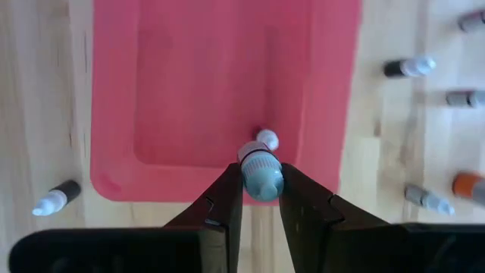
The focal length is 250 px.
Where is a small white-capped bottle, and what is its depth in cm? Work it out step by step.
Location: (66, 192)
Opposite edges: (35, 215), (76, 182)
Apparent span = sqrt((76 - 35)^2 + (215 - 182)^2) = 53 px
Real span ≈ 4.3 cm
Distance = focal length * real span / apparent span = 250 * 4.3 / 53 = 20.3 cm
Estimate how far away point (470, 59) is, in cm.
27.4
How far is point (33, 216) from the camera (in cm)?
23.2
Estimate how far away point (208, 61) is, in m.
0.235
